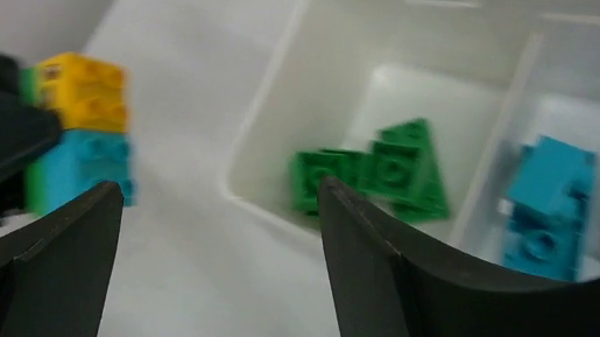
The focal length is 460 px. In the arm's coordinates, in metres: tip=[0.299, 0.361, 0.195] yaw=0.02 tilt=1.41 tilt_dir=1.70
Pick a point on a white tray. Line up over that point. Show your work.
White tray: at (498, 62)
Going straight down, the gripper lands at: (393, 275)
Offset right in the picture ≈ 0.088 m
Offset up in the picture ≈ 0.100 m
Picture right, in the arm's axes = (cos(yaw), sin(yaw)) = (cos(0.02), sin(0.02)) = (1.000, 0.020)
Picture up, in the arm's axes = (-sin(yaw), cos(yaw)) = (-0.020, 1.000)
Move = offset right · picture right + offset up · picture up = 0.088 · (1.000, 0.020) + 0.100 · (-0.020, 1.000) = (0.086, 0.102) m
Goal = tip + move = (0.299, 0.361) + (0.086, 0.102) = (0.385, 0.463) m
Distance to move = √(0.086² + 0.102²) = 0.133 m
Lined up to begin with (within 0.02 m)? 0.133 ≥ 0.02, so no
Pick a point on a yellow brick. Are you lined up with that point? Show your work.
Yellow brick: at (78, 85)
Going straight down, the gripper lands at: (393, 275)
Offset right in the picture ≈ -0.055 m
Offset up in the picture ≈ 0.050 m
Picture right, in the arm's axes = (cos(yaw), sin(yaw)) = (cos(0.02), sin(0.02)) = (1.000, 0.020)
Picture up, in the arm's axes = (-sin(yaw), cos(yaw)) = (-0.020, 1.000)
Move = offset right · picture right + offset up · picture up = -0.055 · (1.000, 0.020) + 0.050 · (-0.020, 1.000) = (-0.056, 0.049) m
Goal = tip + move = (0.299, 0.361) + (-0.056, 0.049) = (0.243, 0.410) m
Distance to move = √((-0.056)² + 0.049²) = 0.074 m
Lined up (within 0.02 m)? 0.074 ≥ 0.02, so no
